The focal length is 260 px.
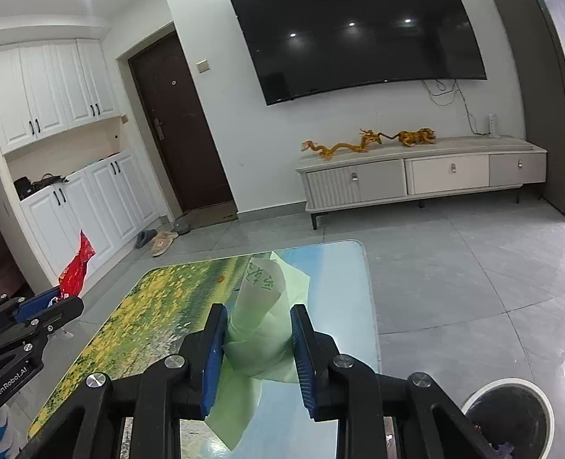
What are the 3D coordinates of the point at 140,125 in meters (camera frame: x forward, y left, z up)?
(2.374, 1.478, 1.147)

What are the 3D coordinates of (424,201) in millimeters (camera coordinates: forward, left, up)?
(1660, -1004, 204)

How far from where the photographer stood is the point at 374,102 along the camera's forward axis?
1.506 m

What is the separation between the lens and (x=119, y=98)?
85.93 inches

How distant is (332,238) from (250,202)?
2.580 feet

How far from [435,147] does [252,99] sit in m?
1.232

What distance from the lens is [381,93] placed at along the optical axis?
147.0 centimetres

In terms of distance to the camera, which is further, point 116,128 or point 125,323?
point 116,128

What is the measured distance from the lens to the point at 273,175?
1.900 metres

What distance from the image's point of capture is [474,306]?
79.7cm

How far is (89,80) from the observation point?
71.23 inches

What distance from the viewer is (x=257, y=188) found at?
6.488ft

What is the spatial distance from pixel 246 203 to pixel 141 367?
69.41 inches

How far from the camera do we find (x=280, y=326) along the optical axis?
0.099m

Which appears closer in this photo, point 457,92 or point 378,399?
point 378,399

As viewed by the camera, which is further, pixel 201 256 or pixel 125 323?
pixel 201 256

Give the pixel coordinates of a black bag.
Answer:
(509, 418)

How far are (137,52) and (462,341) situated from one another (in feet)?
11.336
